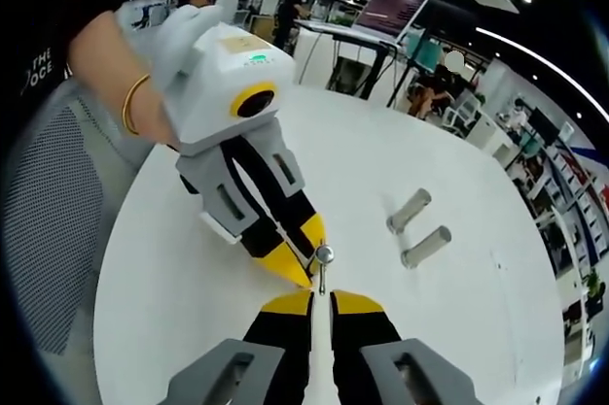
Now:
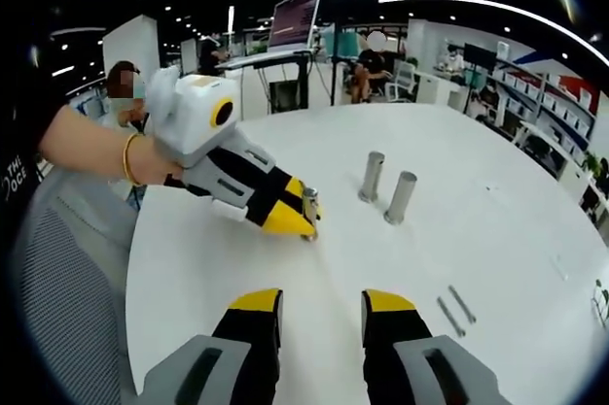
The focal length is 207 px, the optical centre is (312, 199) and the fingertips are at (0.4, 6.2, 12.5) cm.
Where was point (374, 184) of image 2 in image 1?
[407, 219]
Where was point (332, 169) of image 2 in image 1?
[372, 182]
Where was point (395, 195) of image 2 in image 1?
[422, 242]
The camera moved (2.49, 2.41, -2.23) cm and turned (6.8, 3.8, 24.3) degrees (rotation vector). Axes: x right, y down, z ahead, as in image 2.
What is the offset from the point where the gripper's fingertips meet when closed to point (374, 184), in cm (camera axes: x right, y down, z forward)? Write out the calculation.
In image 1: (407, 219)
Lens distortion: too large to triangulate
Depth by eye: about 24.5 cm
Right of the camera: about 7.6 cm
Down from the camera: about -1.9 cm
From the fingertips = (right, down, depth) - fingertips = (7.6, -1.9, 24.5) - (0.4, 6.2, 12.5) = (7.2, -8.1, 12.0) cm
Between the fingers? no
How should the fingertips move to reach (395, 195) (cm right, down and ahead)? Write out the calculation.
In image 1: (422, 242)
Lens distortion: too large to triangulate
Depth by eye: about 21.6 cm
Right of the camera: about 9.2 cm
Down from the camera: about -0.4 cm
From the fingertips = (right, down, depth) - fingertips = (9.2, -0.4, 21.6) - (0.4, 6.2, 12.5) = (8.8, -6.6, 9.1) cm
Between the fingers? no
